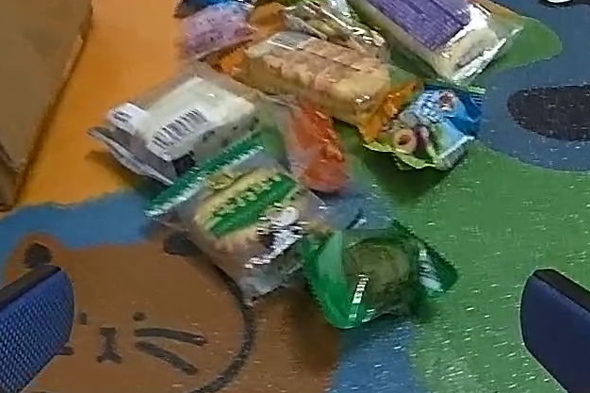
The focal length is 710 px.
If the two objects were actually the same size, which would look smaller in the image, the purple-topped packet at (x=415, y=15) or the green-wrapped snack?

the purple-topped packet

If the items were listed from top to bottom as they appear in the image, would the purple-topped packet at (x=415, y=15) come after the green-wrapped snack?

no

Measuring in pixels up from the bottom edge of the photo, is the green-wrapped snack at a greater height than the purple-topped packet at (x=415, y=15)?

no

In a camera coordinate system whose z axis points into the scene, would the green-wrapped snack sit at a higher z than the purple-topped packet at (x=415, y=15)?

no

